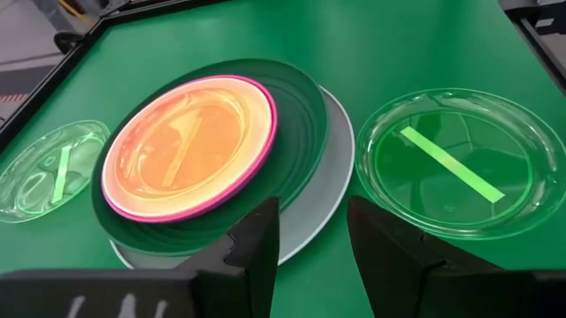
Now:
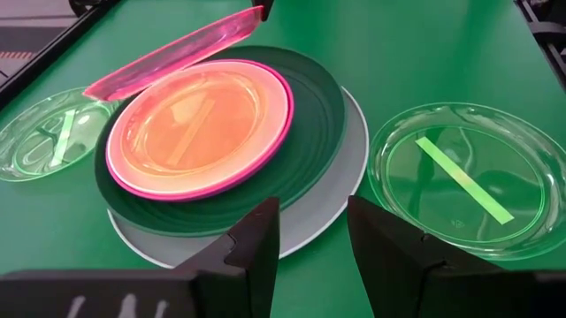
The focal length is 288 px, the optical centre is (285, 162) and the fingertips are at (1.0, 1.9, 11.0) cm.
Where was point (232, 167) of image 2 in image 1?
[223, 181]
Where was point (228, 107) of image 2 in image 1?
[215, 123]
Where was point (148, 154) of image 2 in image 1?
[142, 179]
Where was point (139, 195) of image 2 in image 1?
[137, 220]
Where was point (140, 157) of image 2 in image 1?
[134, 183]
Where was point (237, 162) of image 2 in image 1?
[228, 176]
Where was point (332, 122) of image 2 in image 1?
[317, 124]
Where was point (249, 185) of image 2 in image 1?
[243, 196]
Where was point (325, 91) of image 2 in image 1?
[307, 95]
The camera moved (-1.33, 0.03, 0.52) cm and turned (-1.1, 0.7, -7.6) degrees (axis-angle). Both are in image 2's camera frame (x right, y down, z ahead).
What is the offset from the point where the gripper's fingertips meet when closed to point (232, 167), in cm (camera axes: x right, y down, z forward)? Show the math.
Same point in image 1: (223, 181)
Lens distortion: small
Without the rotation = (223, 181) rotated by (1.1, -0.7, 7.6) degrees = (218, 167)
Disparity in x = 218 - 232 = -14 px
Pixels from centre = 218 - 285 = -67 px
Depth = (focal length * move right - pixels from centre * move ahead) / disparity = (288 * (-1.33) - (-67) * 0.52) / (-14) = (-383.04 - (-34.84)) / (-14) = -348.2 / (-14) = 24.9 cm
Right of the camera = (x - centre x) * depth / focal length = (232 - 285) * 24.9 / 288 = -4.6 cm
Down from the camera = (y - centre y) * depth / focal length = (167 - 162) * 24.9 / 288 = 0.4 cm
From the fingertips = (right, down, depth) - fingertips = (-4.6, 0.4, 24.9) - (1.0, 1.9, 11.0) = (-5.6, -1.5, 13.9) cm
Between the fingers? no
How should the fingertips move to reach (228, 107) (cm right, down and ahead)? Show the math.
Same point in image 1: (215, 123)
Lens distortion: small
Without the rotation = (215, 123) rotated by (1.1, -0.7, 7.6) degrees = (217, 108)
Disparity in x = 217 - 228 = -11 px
Pixels from centre = 217 - 285 = -68 px
Depth = (focal length * move right - pixels from centre * move ahead) / disparity = (288 * (-1.33) - (-68) * 0.52) / (-11) = (-383.04 - (-35.36)) / (-11) = -347.68 / (-11) = 31.6 cm
Right of the camera = (x - centre x) * depth / focal length = (228 - 285) * 31.6 / 288 = -6.3 cm
Down from the camera = (y - centre y) * depth / focal length = (107 - 162) * 31.6 / 288 = -6.0 cm
From the fingertips = (right, down, depth) - fingertips = (-6.3, -6.0, 31.6) - (1.0, 1.9, 11.0) = (-7.3, -7.9, 20.6) cm
Between the fingers? no
